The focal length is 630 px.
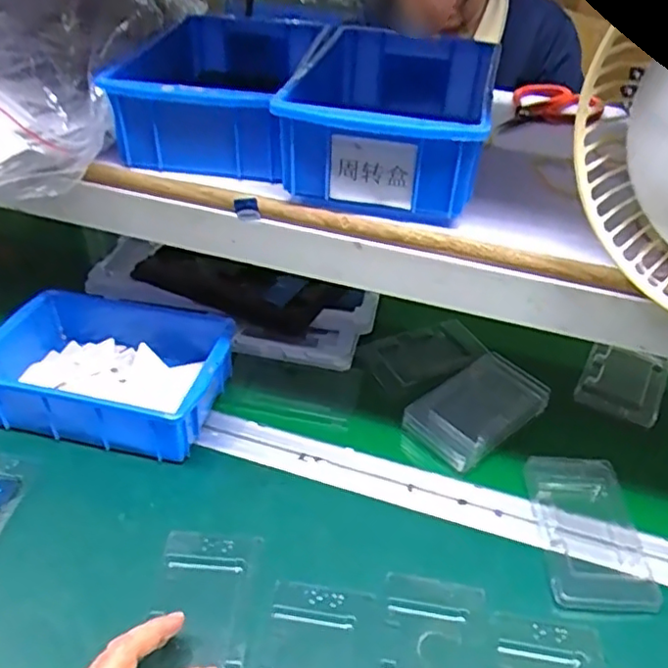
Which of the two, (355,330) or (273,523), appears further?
(355,330)

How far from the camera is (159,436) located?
0.516m

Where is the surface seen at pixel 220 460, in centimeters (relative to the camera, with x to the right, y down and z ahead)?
(-9.8, 11.0, 55.0)

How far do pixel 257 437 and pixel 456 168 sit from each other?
0.311 metres

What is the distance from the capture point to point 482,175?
1.629 ft

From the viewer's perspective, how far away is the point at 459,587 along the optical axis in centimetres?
45.7

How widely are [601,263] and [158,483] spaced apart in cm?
37.3

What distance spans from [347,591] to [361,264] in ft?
0.756

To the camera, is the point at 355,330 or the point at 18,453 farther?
the point at 355,330

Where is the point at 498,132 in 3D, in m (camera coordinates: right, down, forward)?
(0.137, -0.168, 0.528)

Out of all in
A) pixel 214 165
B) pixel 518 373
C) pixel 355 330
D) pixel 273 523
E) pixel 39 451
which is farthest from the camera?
pixel 355 330

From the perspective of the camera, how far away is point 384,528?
1.632 ft

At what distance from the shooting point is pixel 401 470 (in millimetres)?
550

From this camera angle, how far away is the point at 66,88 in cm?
44.4

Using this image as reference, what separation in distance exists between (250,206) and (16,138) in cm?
19.1

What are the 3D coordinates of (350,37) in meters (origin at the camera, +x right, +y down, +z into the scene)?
(0.013, -0.233, 0.497)

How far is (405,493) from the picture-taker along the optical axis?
20.95 inches

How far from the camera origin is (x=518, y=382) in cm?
59.1

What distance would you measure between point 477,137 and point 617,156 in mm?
77

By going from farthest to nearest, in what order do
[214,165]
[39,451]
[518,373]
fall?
[518,373] → [39,451] → [214,165]

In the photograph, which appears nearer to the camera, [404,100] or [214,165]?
[214,165]

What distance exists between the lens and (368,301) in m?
0.683

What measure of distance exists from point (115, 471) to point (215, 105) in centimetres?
30.7
